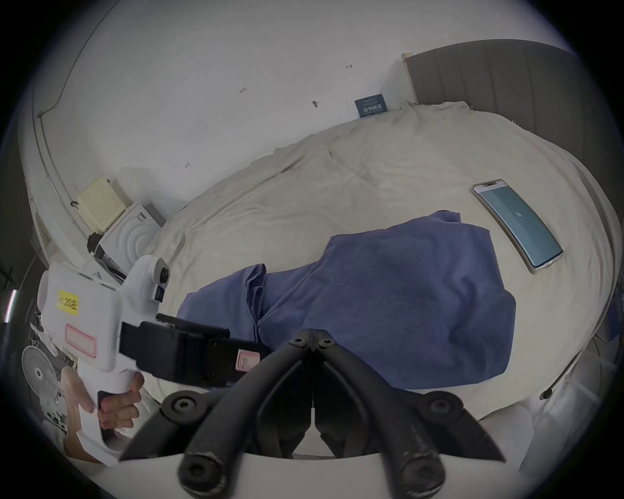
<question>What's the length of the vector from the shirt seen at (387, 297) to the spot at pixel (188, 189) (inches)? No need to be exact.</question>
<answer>62 in</answer>
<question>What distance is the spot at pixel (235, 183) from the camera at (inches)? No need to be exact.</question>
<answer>29 in</answer>
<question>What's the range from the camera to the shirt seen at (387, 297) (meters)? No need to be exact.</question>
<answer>0.13 m</answer>
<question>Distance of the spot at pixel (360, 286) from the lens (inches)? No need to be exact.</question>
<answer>6 in</answer>
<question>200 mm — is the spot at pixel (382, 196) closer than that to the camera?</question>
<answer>No</answer>
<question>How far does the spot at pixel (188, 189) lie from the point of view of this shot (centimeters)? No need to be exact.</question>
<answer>121 cm</answer>
